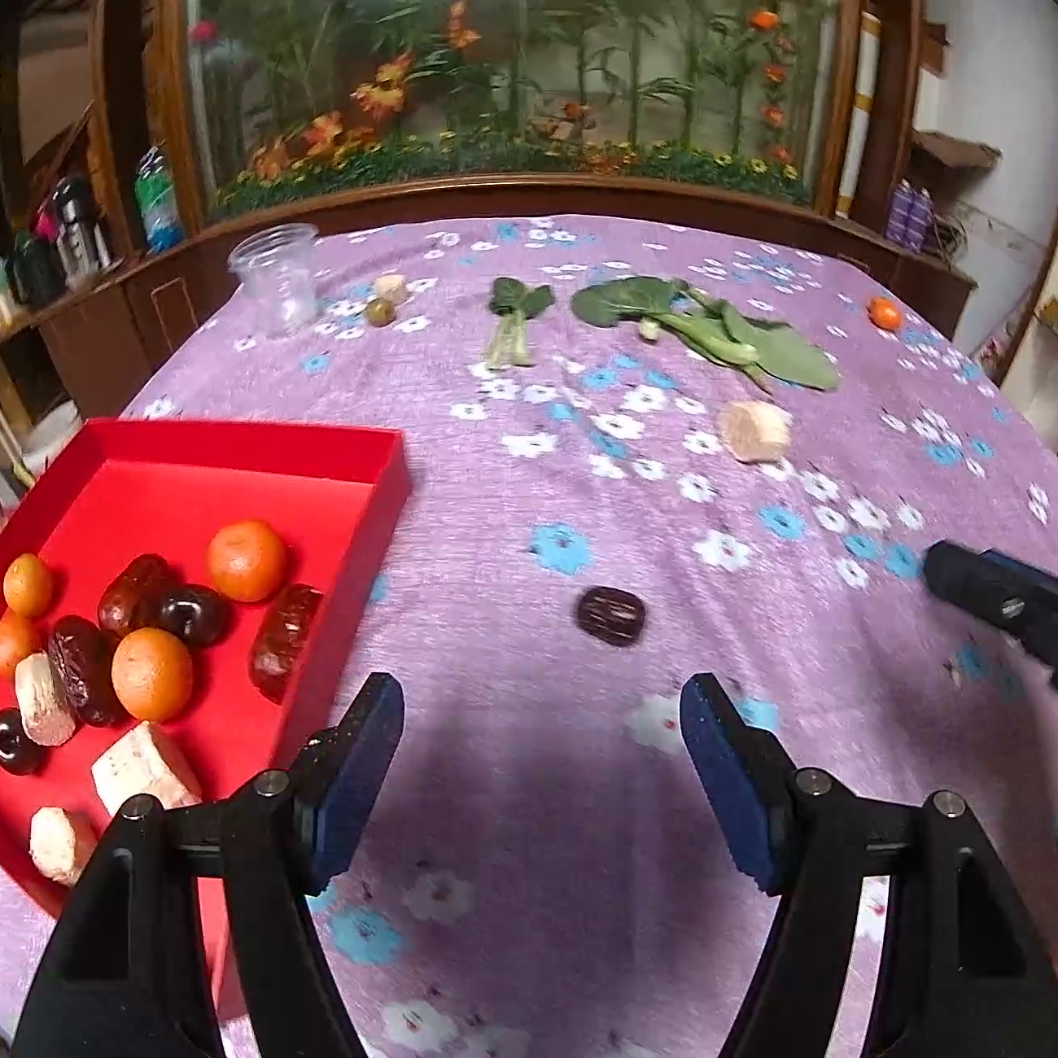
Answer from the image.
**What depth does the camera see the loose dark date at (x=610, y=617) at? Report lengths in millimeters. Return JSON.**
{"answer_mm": 174}

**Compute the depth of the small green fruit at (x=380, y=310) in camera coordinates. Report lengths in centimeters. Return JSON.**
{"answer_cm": 34.5}

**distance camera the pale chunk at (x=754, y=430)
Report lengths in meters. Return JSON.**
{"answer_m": 0.235}

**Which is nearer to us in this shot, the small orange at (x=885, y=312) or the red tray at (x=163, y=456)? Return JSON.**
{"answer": "red tray"}

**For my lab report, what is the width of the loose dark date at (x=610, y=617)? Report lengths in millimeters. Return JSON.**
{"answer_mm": 26}

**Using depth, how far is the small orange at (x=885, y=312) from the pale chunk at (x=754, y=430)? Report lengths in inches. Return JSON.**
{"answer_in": 15.0}

